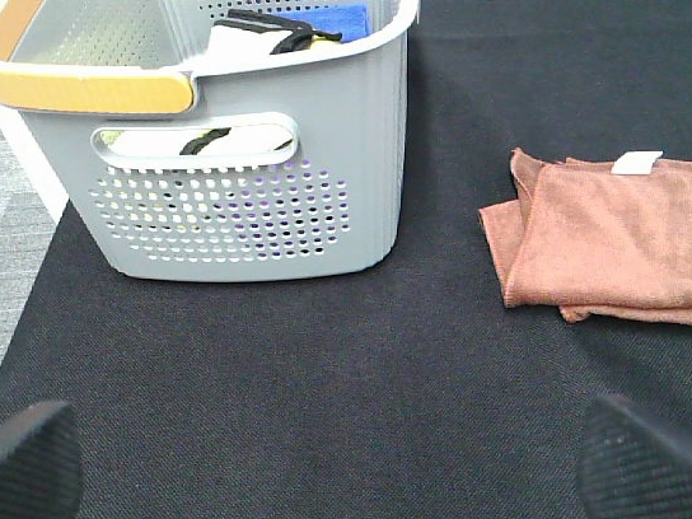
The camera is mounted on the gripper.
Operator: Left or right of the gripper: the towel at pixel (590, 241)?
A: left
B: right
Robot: B: right
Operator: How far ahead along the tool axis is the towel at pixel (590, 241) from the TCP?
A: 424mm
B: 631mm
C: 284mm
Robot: C: 284mm
